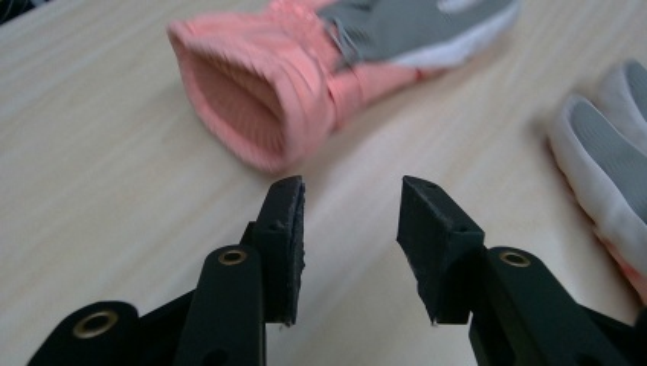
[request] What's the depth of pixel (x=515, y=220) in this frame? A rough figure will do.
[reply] 16 cm
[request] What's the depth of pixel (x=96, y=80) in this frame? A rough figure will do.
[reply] 21 cm
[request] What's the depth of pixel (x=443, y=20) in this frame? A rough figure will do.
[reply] 19 cm
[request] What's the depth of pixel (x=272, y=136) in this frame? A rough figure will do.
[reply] 16 cm
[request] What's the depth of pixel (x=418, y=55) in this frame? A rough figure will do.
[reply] 18 cm
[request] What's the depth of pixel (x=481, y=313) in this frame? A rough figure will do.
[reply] 7 cm
